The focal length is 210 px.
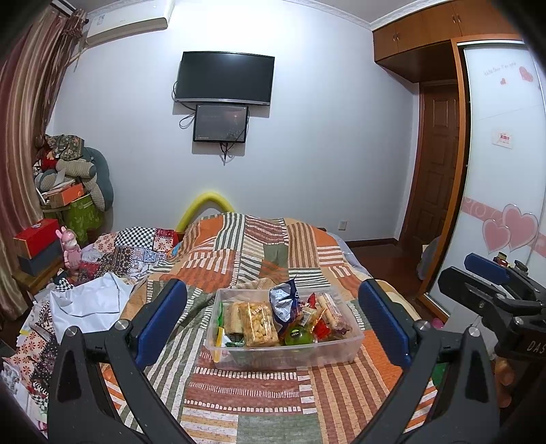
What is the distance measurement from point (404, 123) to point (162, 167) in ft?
7.98

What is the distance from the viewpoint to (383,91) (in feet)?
5.34

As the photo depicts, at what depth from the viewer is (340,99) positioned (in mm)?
1573

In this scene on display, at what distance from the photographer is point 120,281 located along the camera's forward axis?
0.61 meters

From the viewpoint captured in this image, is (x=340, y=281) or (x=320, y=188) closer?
(x=340, y=281)

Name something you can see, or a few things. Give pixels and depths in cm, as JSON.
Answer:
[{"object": "snack bin", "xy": [341, 351], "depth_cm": 28.8}, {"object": "TV", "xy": [223, 78], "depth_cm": 124.8}, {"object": "bed", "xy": [260, 386], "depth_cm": 25.2}]

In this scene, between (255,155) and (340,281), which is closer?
(340,281)

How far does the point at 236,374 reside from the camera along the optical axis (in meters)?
0.28

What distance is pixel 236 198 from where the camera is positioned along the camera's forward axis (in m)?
1.68

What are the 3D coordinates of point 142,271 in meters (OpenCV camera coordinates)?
(-0.616, 0.239, 0.828)

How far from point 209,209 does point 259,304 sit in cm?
139.9

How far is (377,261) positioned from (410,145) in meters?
1.37

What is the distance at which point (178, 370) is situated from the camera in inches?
10.26

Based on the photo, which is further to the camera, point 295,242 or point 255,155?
point 255,155

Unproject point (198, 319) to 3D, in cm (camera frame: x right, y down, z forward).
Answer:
(-15.8, 20.6, 38.3)

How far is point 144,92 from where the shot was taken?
117.2 cm

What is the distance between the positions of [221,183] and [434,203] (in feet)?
6.70

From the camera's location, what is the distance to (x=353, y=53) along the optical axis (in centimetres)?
142.6
